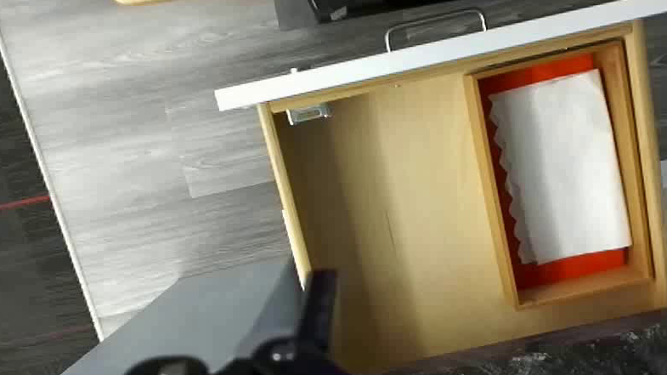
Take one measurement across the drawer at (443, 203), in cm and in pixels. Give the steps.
Physical span ≈ 38.6 cm
Endpoints: (288, 232), (658, 165)
Span in pixels = √((658 − 288)² + (232 − 165)²) = 376 px
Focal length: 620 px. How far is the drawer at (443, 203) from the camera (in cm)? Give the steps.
Distance from the camera = focal length × physical span ÷ span in pixels = 620 × 38.6 ÷ 376 = 63.6 cm
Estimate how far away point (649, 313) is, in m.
0.612
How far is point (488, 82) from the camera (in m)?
0.663
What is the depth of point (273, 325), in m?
1.037
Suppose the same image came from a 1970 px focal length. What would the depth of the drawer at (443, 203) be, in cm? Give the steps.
Distance from the camera = focal length × physical span ÷ span in pixels = 1970 × 38.6 ÷ 376 = 202.2 cm
